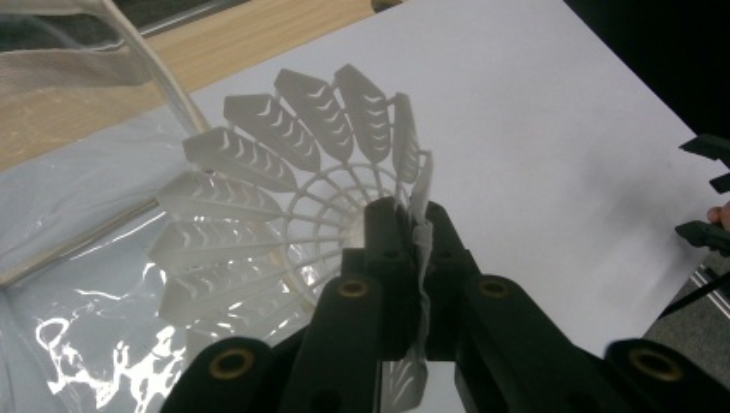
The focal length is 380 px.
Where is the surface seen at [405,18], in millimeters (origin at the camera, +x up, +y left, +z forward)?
(250, -53, 492)

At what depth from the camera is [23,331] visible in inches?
11.85

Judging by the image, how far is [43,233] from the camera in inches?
12.73

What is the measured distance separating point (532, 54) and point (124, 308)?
0.57 metres

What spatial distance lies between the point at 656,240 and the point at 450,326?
0.51 m

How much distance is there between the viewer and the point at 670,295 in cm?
43.4

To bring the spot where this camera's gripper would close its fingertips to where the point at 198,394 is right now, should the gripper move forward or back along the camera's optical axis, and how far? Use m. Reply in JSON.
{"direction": "back", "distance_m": 0.062}

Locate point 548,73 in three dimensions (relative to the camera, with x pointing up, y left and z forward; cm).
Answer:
(18.5, -25.2, 51.3)

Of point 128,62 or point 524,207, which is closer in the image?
point 128,62

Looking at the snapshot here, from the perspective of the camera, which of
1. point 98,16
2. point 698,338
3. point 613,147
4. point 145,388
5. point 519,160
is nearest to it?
point 98,16

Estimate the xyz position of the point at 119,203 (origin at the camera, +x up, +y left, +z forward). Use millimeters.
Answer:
(3, 227, 343)

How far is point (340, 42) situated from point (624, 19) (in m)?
0.49

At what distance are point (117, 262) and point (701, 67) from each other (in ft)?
2.87

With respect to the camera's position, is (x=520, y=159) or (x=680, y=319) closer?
(x=520, y=159)

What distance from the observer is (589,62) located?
0.54 m

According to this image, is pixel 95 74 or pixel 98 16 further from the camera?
pixel 95 74

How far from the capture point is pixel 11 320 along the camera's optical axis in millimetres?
301

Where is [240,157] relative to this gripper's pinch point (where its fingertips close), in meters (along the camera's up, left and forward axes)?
(0.027, 0.059, 0.034)

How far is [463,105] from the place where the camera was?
46.5 cm

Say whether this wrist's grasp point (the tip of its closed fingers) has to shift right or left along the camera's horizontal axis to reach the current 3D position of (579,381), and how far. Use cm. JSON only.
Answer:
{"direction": "right", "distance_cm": 1.9}

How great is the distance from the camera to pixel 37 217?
32.6 centimetres

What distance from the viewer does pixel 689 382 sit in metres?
0.05

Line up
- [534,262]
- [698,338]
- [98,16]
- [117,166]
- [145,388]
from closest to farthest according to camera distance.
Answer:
[98,16] → [145,388] → [117,166] → [534,262] → [698,338]

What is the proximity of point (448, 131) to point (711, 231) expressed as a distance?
0.869ft

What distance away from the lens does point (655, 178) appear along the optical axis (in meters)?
0.49

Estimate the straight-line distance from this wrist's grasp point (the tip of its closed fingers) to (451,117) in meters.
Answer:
0.37

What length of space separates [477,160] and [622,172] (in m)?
0.20
